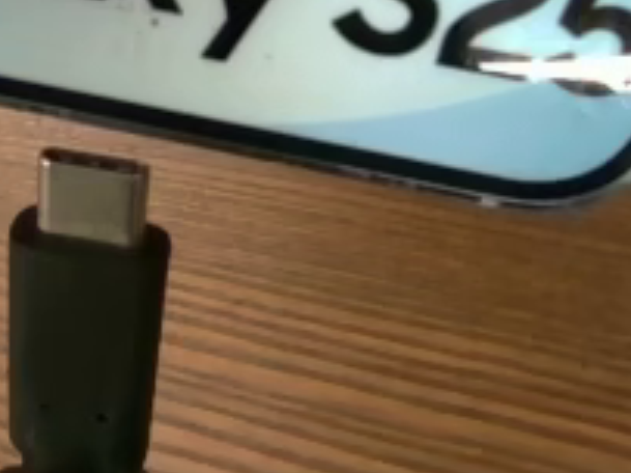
the depth at point x=91, y=222? Reply in plain English.
Roughly 82 mm.
the depth at point x=200, y=471? Reply in plain English.
Roughly 327 mm.
the depth at point x=256, y=228? Reply in plain English.
Roughly 319 mm.
the depth at point x=610, y=424? Reply in plain English.
Roughly 299 mm.
the depth at point x=156, y=455? Reply in plain English.
Roughly 330 mm.
